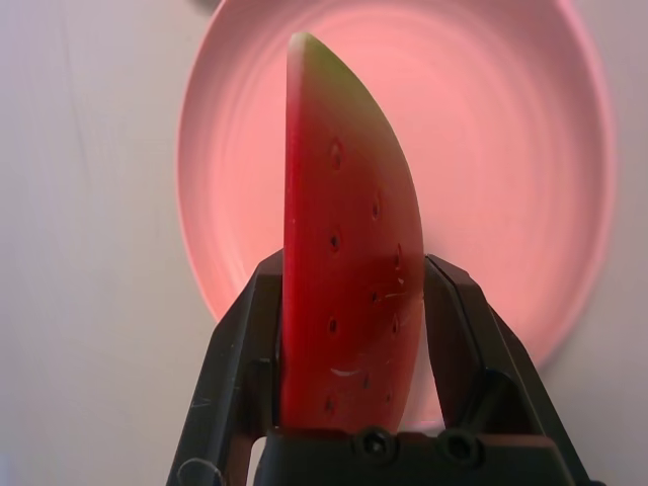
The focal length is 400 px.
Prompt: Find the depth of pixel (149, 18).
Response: Around 0.243 m

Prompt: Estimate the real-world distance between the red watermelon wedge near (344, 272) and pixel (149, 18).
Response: Around 0.239 m

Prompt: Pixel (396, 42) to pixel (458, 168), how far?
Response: Around 0.051 m

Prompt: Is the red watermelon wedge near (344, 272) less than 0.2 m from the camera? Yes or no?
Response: Yes

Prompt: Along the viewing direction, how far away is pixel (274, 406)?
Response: Around 0.084 m

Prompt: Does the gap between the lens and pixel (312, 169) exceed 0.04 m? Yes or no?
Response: Yes

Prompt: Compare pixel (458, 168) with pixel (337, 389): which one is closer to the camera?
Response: Pixel (337, 389)

